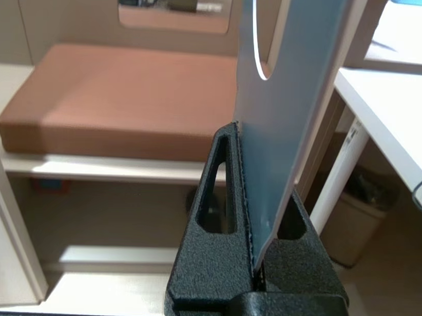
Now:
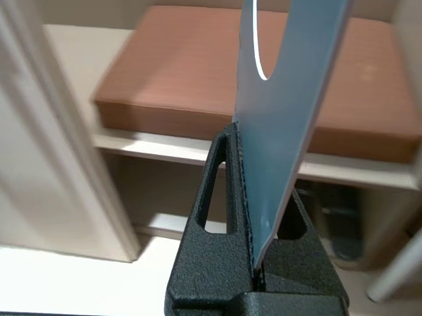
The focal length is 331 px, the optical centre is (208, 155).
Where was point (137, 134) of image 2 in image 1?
[48, 156]
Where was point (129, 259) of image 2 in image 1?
[36, 300]
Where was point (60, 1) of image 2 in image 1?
out of view
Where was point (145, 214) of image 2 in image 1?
[55, 248]
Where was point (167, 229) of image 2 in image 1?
[83, 261]
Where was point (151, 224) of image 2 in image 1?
[63, 259]
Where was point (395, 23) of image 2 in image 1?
[269, 63]
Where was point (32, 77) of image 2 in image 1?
out of view
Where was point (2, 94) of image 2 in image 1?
out of view
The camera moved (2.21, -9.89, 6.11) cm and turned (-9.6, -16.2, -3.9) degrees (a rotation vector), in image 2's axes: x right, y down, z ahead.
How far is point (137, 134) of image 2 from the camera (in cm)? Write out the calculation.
Same point in image 1: (48, 156)
Lens distortion: small
Corrected for the turn = (48, 156) rotated by (9.6, 16.2, 3.9) degrees = (153, 95)
Parallax in y = 95 − 134 = -39 px
Pixels from centre = 95 − 155 = -60 px
Depth = (focal length × move down − pixels from centre × move ahead) ÷ parallax = (331 × (-9.89) − (-60) × 6.11) ÷ (-39) = (-3273.59 − (-366.6)) ÷ (-39) = -2906.99 ÷ (-39) = 74.5 cm
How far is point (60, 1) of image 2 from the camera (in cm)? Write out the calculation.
Same point in image 1: out of view, so can't triangulate
Depth ≈ 102.5 cm
